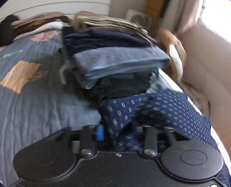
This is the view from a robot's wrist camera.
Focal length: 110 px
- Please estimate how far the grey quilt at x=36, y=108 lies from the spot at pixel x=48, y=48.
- 13.9 inches
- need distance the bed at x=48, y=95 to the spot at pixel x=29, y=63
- 9.2 inches
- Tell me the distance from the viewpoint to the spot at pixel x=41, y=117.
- 7.2 inches
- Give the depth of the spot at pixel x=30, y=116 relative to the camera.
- 6.9 inches
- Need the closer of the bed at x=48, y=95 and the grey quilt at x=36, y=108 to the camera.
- The grey quilt
